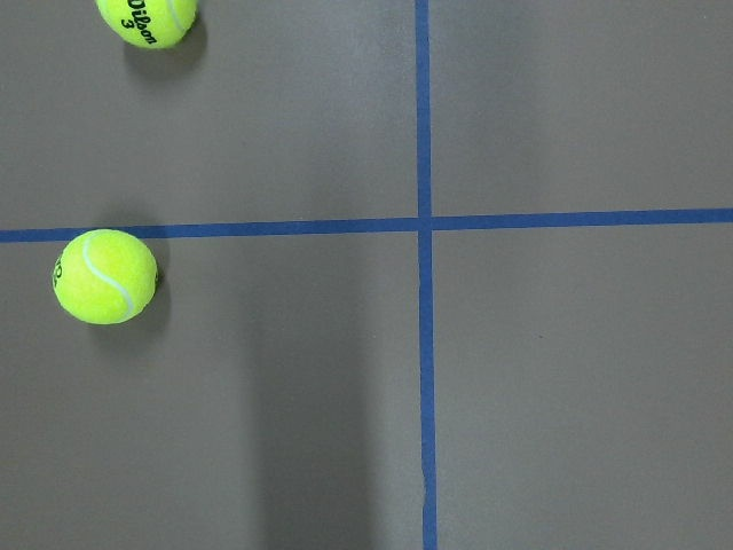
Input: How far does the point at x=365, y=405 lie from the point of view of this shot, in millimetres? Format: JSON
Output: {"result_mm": 392}
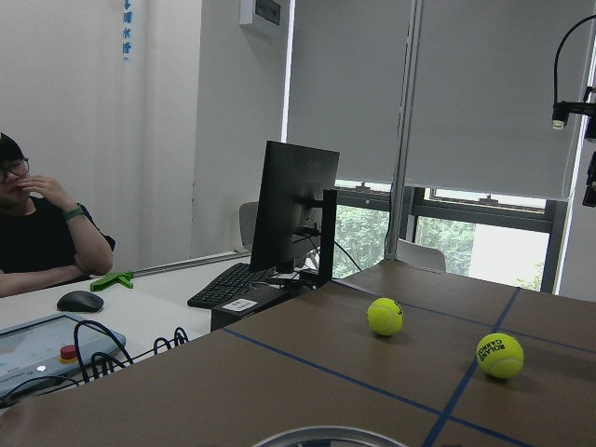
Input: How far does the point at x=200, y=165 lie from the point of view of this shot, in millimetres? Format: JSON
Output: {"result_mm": 2379}
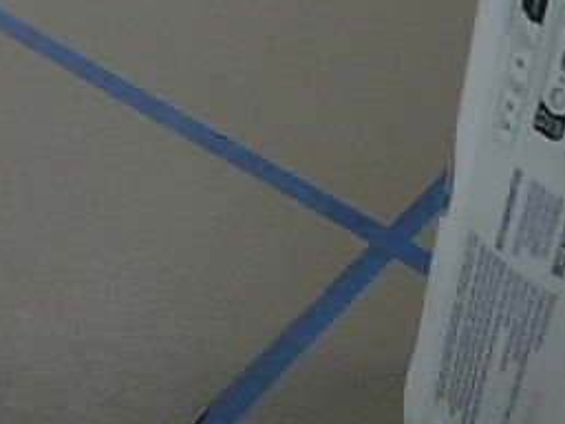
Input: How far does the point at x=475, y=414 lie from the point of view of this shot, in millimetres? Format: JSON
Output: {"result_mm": 244}
